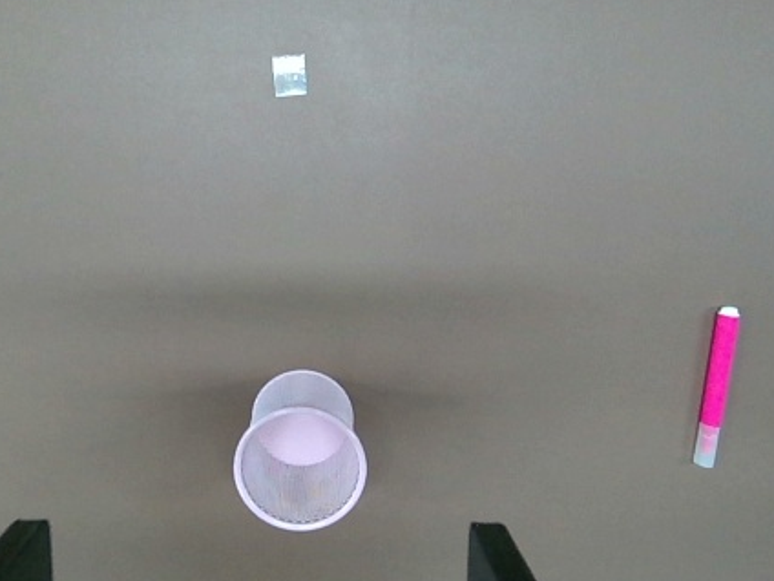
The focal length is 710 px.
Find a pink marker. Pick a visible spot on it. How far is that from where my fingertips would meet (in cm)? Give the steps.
Where the fingertips would meet: at (262, 538), depth: about 16.4 cm
Pink marker: at (725, 337), depth: about 55.1 cm
Ahead = object depth - fingertip depth = 55.1 - 16.4 = 38.7 cm
Right of the fingertips: about 33.9 cm
Down from the fingertips: about -1.0 cm
Straight-line distance = sqrt(ahead^2 + right^2 + down^2) = sqrt(38.7^2 + 33.9^2 + (-1.0)^2) = 51.5 cm
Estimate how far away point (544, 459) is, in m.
0.58
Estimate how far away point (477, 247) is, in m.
0.55
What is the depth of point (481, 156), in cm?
53.2
